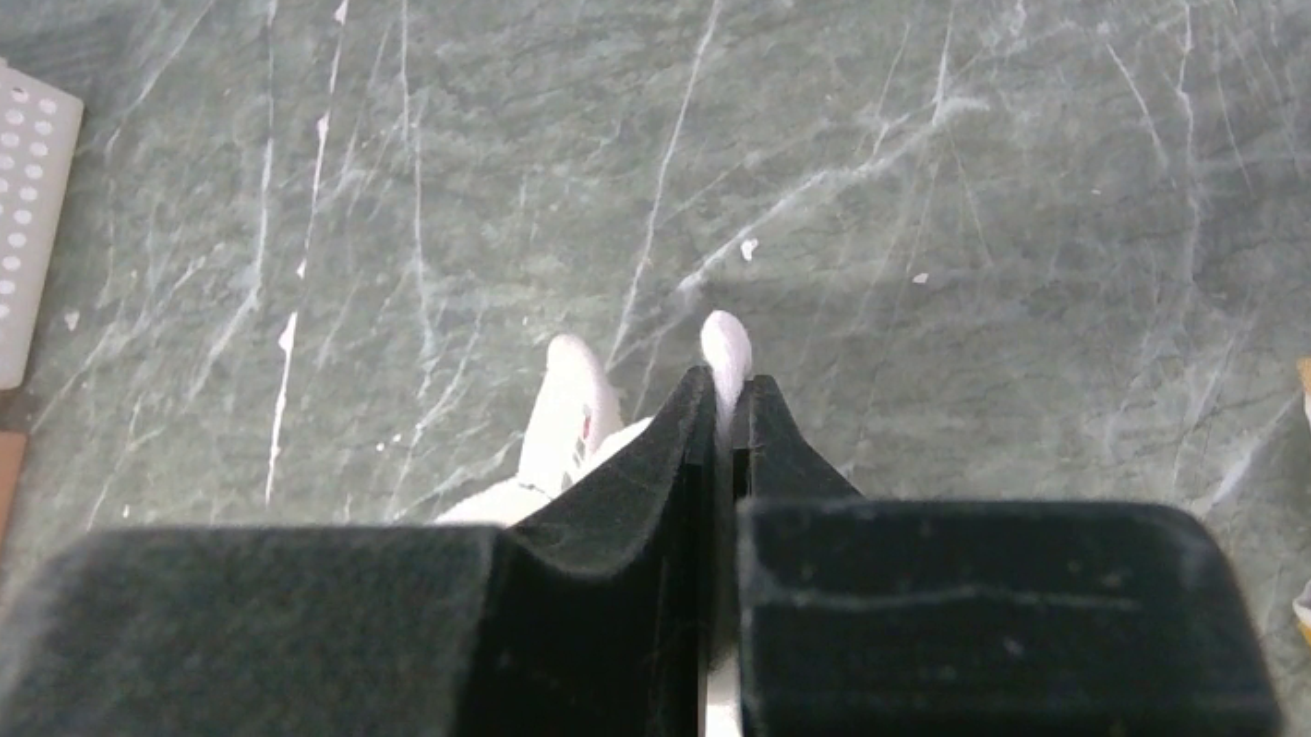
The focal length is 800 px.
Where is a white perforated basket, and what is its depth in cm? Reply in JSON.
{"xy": [24, 115], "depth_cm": 48.6}
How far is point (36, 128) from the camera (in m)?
0.492
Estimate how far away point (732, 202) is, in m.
0.360
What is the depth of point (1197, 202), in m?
0.299
